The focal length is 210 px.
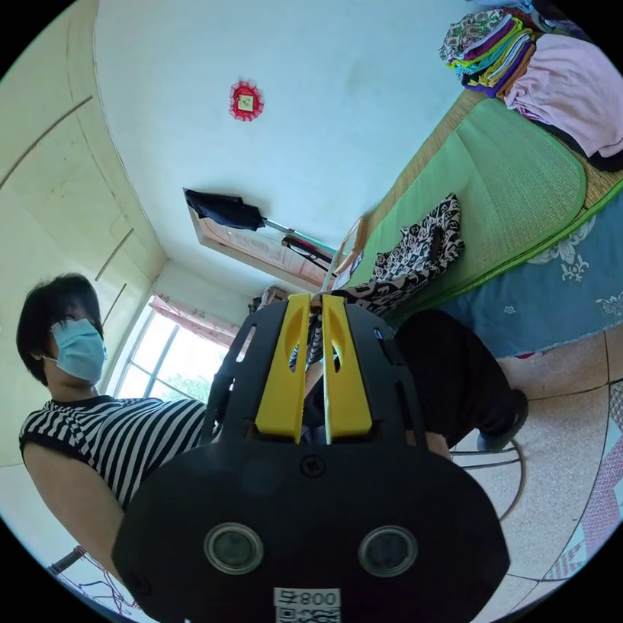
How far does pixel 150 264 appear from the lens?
3790 millimetres

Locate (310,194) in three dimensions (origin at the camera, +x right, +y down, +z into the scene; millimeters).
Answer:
(-11, -1086, 1806)

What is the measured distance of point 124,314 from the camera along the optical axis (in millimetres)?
3518

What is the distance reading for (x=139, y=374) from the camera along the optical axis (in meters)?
3.888

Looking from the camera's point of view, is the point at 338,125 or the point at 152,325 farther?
the point at 152,325

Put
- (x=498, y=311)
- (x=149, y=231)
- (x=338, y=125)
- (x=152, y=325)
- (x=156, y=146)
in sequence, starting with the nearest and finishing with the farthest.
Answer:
1. (x=498, y=311)
2. (x=338, y=125)
3. (x=156, y=146)
4. (x=149, y=231)
5. (x=152, y=325)

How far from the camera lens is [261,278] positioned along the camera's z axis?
3720mm

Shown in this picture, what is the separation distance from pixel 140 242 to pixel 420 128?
4.597 m

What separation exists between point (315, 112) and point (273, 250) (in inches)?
79.02

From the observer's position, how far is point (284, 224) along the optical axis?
90.88 inches

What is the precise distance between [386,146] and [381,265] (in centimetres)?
94.1

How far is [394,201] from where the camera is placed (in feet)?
4.257

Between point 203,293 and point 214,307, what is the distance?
42.7 centimetres

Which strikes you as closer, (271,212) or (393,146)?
(393,146)

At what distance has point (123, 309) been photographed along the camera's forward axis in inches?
136.09

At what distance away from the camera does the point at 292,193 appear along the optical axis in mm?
1866

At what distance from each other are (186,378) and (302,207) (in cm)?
424.2

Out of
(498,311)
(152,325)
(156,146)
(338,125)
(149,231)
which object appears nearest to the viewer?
(498,311)

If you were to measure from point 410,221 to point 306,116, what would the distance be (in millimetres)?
1093

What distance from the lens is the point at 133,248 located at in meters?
3.083

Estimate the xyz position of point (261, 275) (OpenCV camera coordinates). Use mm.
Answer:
(-873, -613, 3603)

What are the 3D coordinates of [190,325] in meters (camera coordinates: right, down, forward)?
(-2.541, 0.321, 4.080)

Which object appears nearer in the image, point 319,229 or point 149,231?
point 319,229
